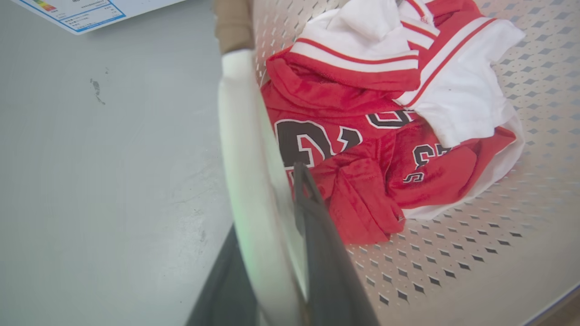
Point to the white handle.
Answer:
(239,135)

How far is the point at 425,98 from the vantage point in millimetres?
213

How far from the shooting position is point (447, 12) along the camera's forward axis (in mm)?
209

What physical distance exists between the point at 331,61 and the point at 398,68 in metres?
0.062

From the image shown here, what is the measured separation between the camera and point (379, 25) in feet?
0.641

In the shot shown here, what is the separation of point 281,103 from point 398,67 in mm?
115

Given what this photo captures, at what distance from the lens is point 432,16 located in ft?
0.680

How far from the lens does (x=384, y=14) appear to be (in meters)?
0.195

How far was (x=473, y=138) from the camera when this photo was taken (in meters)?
0.216

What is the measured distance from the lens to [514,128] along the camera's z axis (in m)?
0.227

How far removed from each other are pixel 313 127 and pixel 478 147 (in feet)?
0.571

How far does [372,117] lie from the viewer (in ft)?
0.739

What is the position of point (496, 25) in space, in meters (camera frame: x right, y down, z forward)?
(0.192, -0.121, 0.194)

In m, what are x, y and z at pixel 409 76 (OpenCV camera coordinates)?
(0.112, -0.073, 0.203)

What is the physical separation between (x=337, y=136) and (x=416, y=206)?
10.8 cm
